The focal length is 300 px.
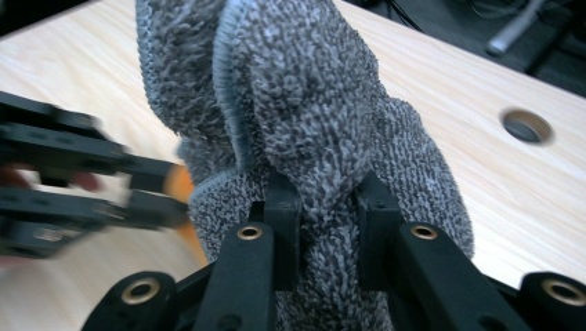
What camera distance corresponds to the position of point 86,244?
8.89 inches

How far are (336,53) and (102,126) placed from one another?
294mm

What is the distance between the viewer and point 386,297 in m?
0.084

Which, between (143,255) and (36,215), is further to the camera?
(143,255)

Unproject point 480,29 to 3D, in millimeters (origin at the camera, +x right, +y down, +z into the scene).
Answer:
(966, -699, 1534)

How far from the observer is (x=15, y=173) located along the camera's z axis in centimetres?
15.7

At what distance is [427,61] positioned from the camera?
36.5cm

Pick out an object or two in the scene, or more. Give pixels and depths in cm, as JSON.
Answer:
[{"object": "grey towel", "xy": [304, 102], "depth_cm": 7.3}]

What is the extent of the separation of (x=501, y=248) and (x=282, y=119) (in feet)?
0.787

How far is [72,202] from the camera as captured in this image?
0.465ft

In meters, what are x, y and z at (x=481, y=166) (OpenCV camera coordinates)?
(0.175, 0.001, 0.277)

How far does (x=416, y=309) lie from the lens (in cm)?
6.4

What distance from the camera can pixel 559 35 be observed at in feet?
3.224

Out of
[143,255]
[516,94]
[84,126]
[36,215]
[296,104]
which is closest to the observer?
[296,104]

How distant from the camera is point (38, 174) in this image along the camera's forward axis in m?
0.161

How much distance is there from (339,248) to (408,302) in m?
0.020

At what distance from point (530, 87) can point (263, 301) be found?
0.419 m
